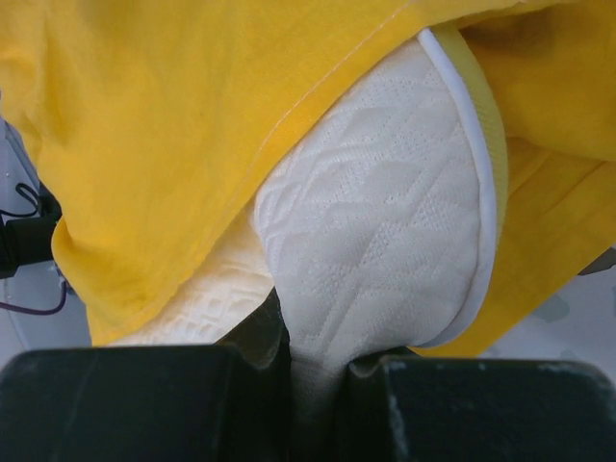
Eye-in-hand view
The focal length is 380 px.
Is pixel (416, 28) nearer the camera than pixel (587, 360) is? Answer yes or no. Yes
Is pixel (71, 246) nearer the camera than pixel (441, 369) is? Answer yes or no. No
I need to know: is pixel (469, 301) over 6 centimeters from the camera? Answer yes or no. Yes
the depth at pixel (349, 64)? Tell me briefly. It's 8.3 centimeters away.
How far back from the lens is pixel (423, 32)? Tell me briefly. Its depth is about 8.1 centimeters.
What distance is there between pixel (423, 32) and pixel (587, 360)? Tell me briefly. Best guess: 14.9 centimeters.
